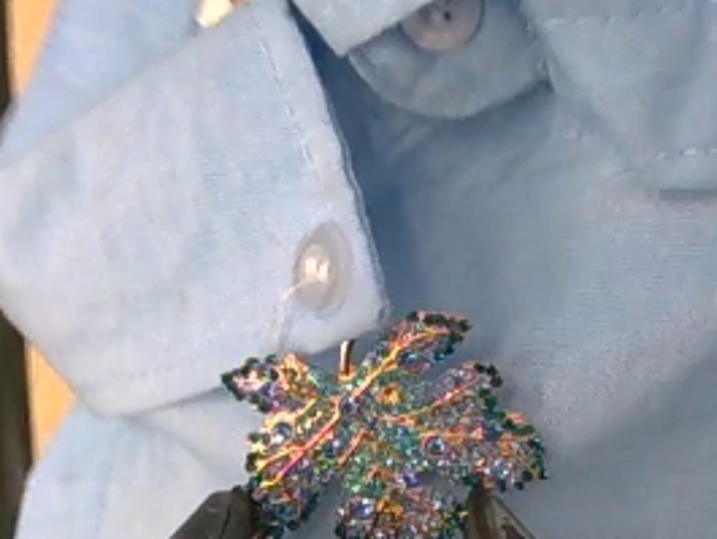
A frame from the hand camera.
[request] Find the distance between pixel (236, 212) and the camera. (in millimetres)
[reply] 156 millimeters.
[request] depth of the brooch at (390, 450)
(in millimetres)
[reply] 141 millimeters.
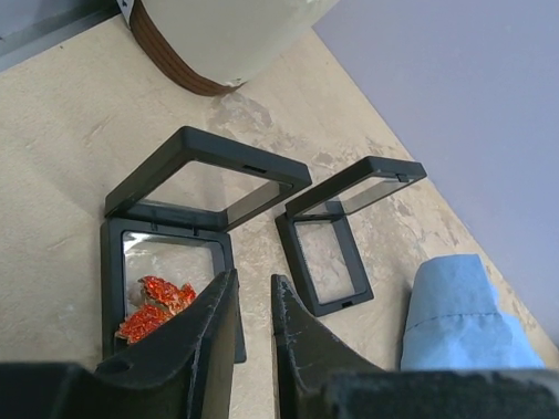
[request] Find the distance between the orange-red brooch at (155, 303) and the camera. (in millimetres)
[reply] 182 millimeters.
[request] depth of pixel (70, 110)
(in millimetres)
[reply] 207 millimeters.
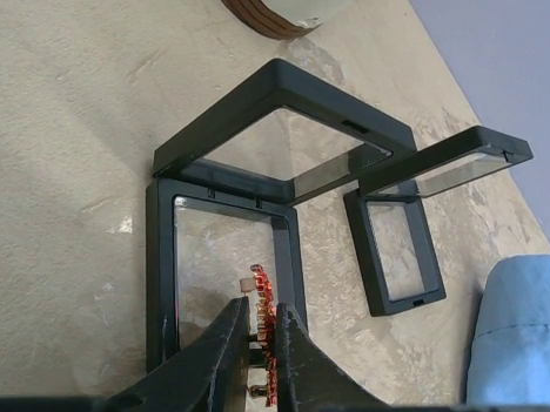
[request] Find the distance between the table at (22, 189) and the camera. (in millimetres)
[reply] 139 millimeters.
[request] depth of the case at (163, 271)
(in millimetres)
[reply] 152 millimeters.
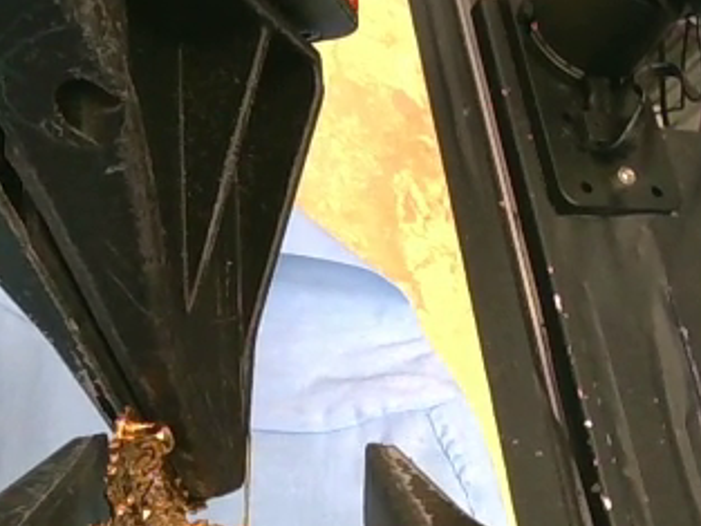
[request] Find the distance between pixel (681, 294) and the camera. (in millimetres)
[reply] 421 millimeters.
[request] depth of pixel (422, 83)
(in millimetres)
[reply] 437 millimeters.
